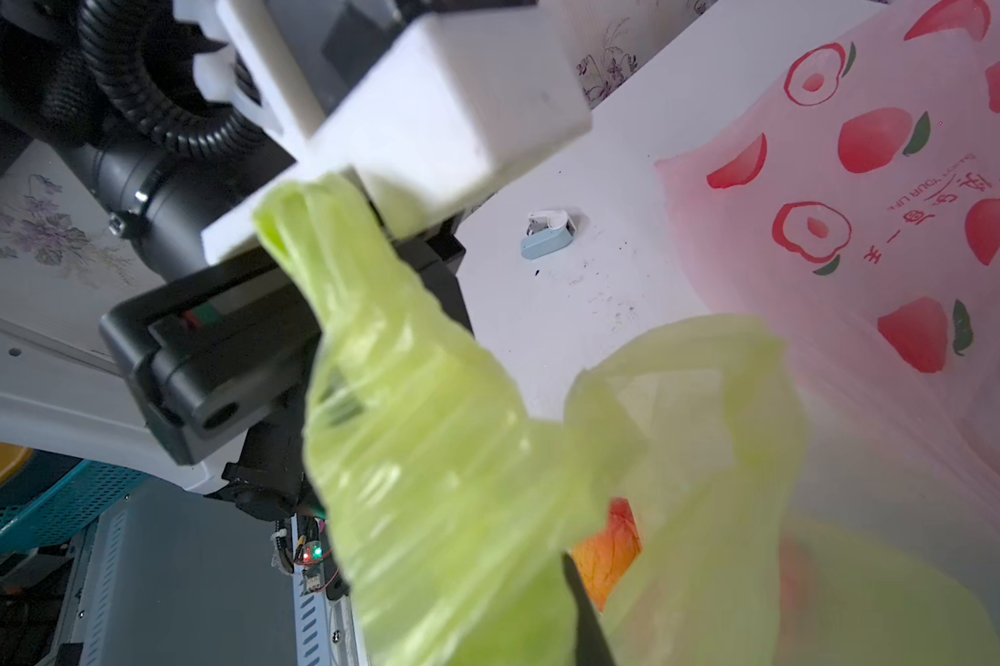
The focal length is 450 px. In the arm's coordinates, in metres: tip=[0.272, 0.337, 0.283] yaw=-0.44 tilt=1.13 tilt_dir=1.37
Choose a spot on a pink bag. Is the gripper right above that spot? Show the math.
Pink bag: at (921, 206)
Spot straight below the gripper: (713, 635)
Error right in the image ≈ 0.215 m
Error up in the image ≈ 0.262 m
Image right, in the arm's axes = (cos(yaw), sin(yaw)) = (cos(-0.44), sin(-0.44)) = (0.905, -0.426)
Image up, in the arm's axes = (-sin(yaw), cos(yaw)) = (0.426, 0.905)
Move = error right * image right + error up * image up = 0.215 * (0.905, -0.426) + 0.262 * (0.426, 0.905) = (0.306, 0.146) m
Target = tip + move = (0.272, 0.337) + (0.306, 0.146) = (0.578, 0.483) m
Distance to move = sqrt(0.306^2 + 0.146^2) = 0.339 m
Lined up (within 0.02 m)? 0.339 >= 0.02, so no
